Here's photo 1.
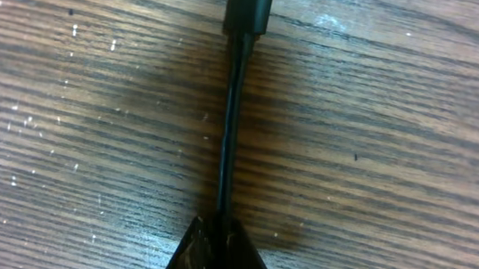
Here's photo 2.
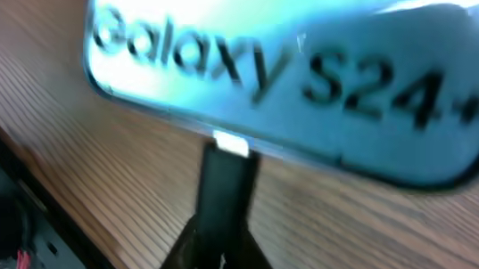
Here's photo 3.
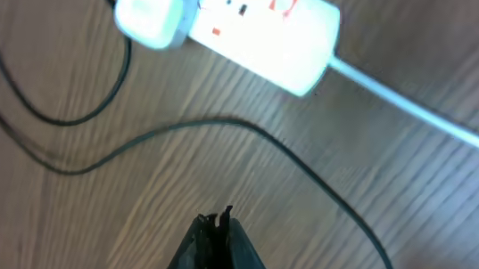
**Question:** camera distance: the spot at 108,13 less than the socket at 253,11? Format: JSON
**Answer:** {"result": false}

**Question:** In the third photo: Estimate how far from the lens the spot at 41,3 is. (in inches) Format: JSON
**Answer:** {"result_in": 10.5}

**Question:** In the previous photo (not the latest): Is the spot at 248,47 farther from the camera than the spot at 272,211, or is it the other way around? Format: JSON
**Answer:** {"result": "spot at 272,211"}

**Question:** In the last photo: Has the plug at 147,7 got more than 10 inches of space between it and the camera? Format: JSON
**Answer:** {"result": false}

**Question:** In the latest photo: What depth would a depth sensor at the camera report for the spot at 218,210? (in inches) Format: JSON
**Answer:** {"result_in": 11.5}

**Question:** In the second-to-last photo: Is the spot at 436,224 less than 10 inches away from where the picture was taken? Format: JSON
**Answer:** {"result": true}

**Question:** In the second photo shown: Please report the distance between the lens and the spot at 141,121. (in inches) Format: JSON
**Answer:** {"result_in": 10.6}

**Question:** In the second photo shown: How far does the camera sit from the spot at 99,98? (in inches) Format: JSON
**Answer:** {"result_in": 11.2}

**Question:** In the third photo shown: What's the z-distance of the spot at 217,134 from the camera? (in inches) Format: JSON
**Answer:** {"result_in": 10.5}

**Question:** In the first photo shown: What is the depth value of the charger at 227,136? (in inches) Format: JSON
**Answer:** {"result_in": 3.5}

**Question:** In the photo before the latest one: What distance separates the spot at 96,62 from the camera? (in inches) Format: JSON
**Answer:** {"result_in": 2.3}

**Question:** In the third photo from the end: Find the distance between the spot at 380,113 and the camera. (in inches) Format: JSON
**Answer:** {"result_in": 3.5}

